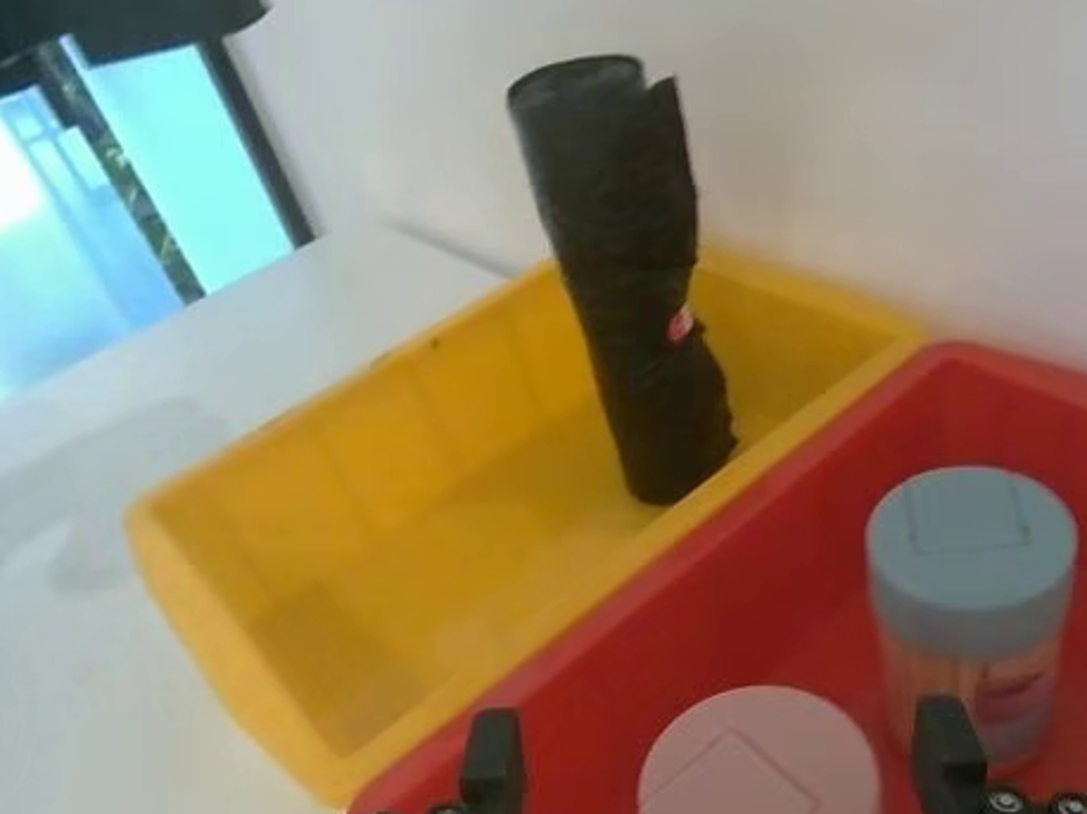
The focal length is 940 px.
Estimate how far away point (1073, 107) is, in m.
0.251
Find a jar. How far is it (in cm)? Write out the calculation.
Location: (758, 800)
Edge pixels: (639, 802), (881, 802)
Size in the image = 881 − 639 = 242 px
Actual size ≈ 5.0 cm
Distance = focal length × actual size ÷ size in the image = 940 × 5.0 ÷ 242 = 19.4 cm
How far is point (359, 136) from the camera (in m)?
0.567
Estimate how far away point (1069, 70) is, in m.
0.246
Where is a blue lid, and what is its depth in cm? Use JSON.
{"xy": [969, 582], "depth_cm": 22.6}
